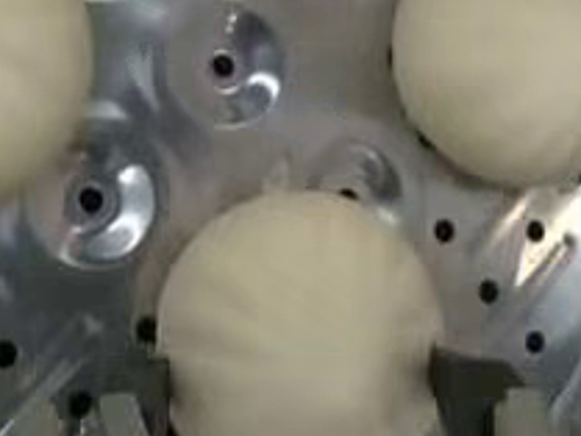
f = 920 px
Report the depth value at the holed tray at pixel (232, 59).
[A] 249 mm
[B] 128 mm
[A]
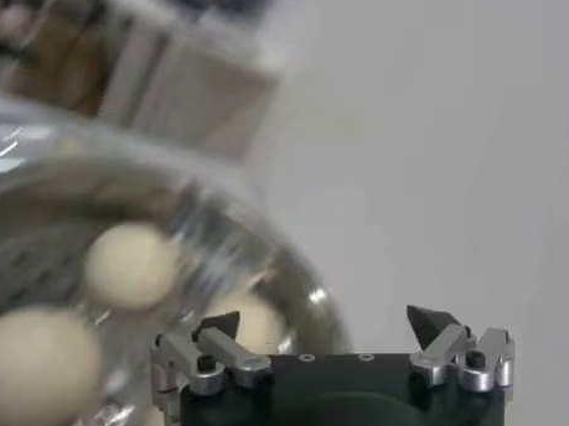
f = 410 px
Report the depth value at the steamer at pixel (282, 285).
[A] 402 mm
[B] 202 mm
[A]
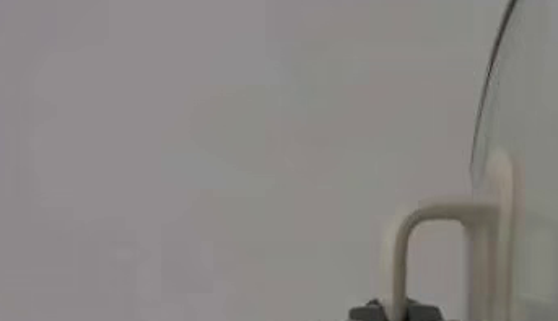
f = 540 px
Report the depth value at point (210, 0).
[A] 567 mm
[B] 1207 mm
[A]
